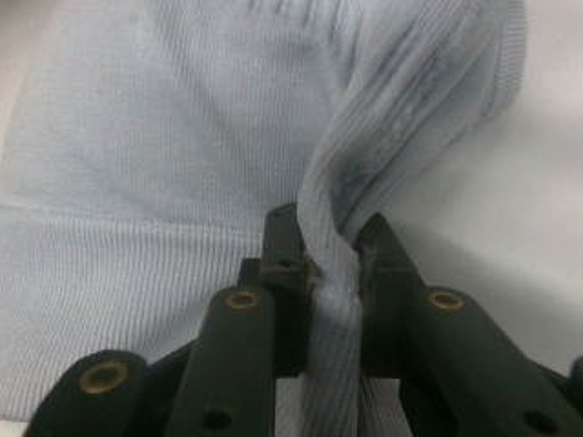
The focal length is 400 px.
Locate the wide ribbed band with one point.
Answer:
(104,274)

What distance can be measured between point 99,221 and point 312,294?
0.091m

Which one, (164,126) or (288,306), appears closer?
(288,306)

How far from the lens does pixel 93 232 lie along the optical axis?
136 mm

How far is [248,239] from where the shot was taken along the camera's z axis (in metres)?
0.122

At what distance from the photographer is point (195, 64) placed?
0.144 meters

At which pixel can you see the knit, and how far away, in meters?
[334, 274], 0.085 meters

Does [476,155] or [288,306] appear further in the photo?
[476,155]

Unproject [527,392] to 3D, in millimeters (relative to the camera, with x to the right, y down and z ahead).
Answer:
(29, 22, 50)

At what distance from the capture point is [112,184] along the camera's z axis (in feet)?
0.464

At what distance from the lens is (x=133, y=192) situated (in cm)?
13.9

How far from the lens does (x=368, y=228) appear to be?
0.309ft

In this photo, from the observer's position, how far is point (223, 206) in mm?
130

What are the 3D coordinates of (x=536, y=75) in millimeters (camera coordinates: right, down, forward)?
(83, -48, 135)

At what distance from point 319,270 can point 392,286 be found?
0.055 feet

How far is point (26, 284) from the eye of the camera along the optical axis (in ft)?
0.439

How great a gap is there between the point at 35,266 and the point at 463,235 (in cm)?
14.6
